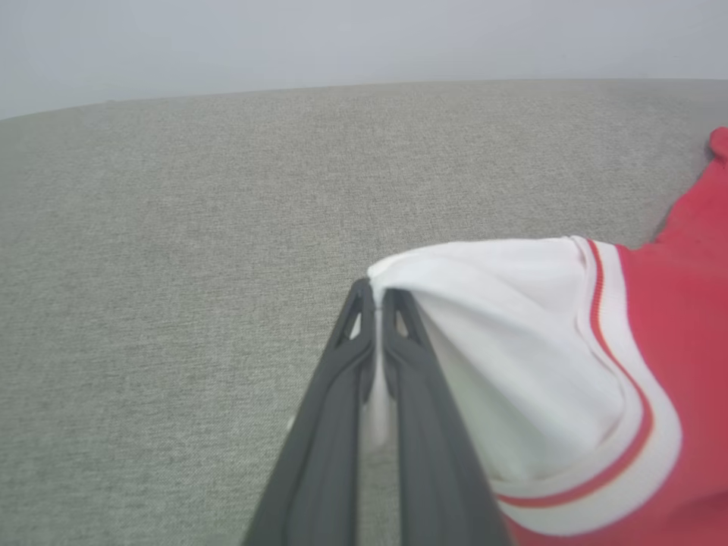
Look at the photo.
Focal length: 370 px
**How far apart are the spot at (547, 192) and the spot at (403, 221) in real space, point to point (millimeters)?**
~106 mm

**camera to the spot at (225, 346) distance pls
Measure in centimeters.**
~18.8 cm

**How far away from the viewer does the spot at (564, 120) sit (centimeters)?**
~31.2 cm

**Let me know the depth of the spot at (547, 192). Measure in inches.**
~9.7 in

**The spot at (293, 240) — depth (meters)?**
~0.230 m

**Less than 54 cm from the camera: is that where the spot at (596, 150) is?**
yes

